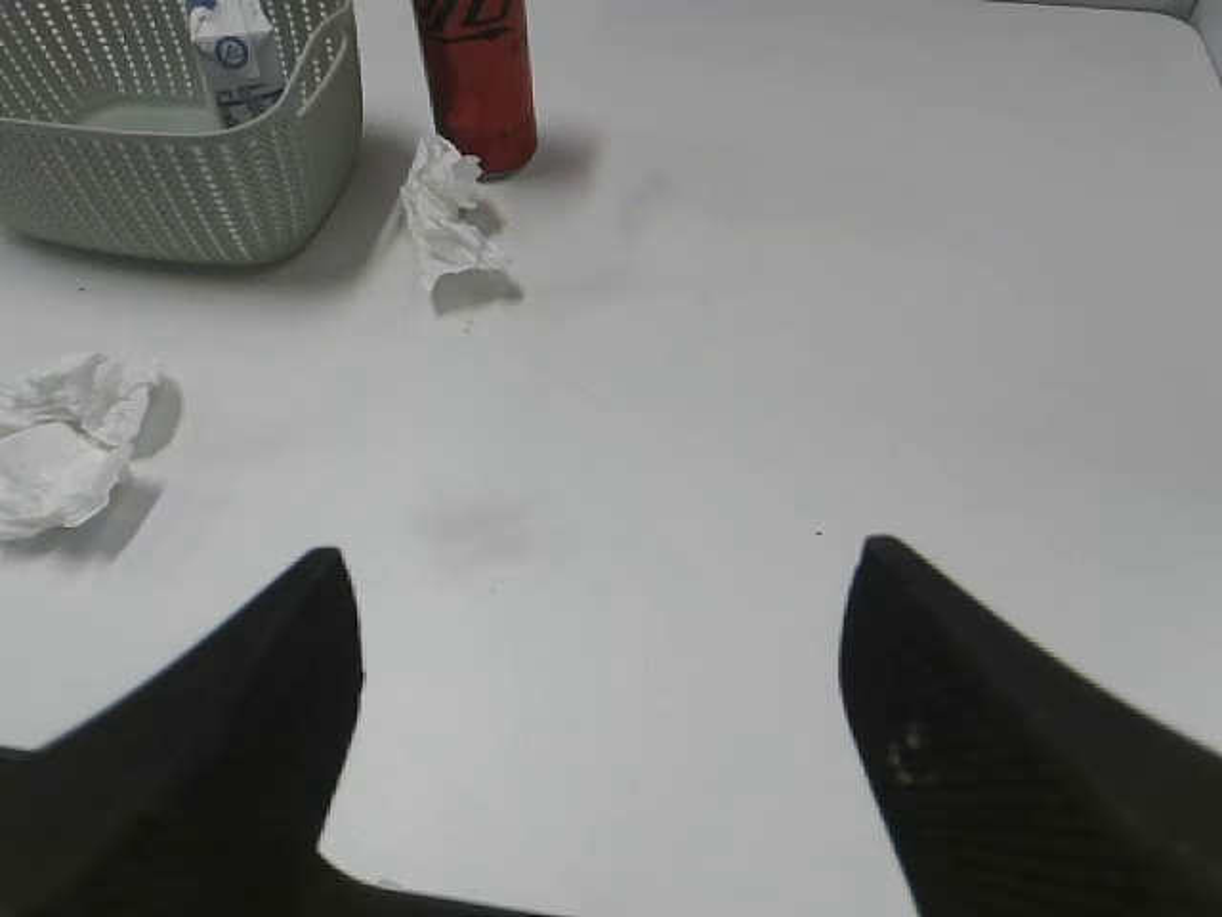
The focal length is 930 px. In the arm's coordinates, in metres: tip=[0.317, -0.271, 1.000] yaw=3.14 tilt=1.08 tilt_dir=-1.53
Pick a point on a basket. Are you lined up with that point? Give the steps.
Basket: pixel (212, 182)
Going straight down, the gripper lands: below the picture
Gap right in the picture ≈ -0.189 m
Gap up in the picture ≈ 0.307 m
Picture right, in the arm's axes = (cos(yaw), sin(yaw)) = (cos(3.14), sin(3.14)) = (-1.000, 0.002)
Picture up, in the arm's axes = (-sin(yaw), cos(yaw)) = (-0.002, -1.000)
Move = gap right · picture right + gap up · picture up = -0.189 · (-1.000, 0.002) + 0.307 · (-0.002, -1.000) = (0.188, -0.307) m
New position = tip + move = (0.317, -0.271) + (0.188, -0.307) = (0.505, -0.578) m
Distance to move = √(0.188² + (-0.307)²) = 0.360 m
Lined up (within 0.02 m)? 0.360 ≥ 0.02, so no
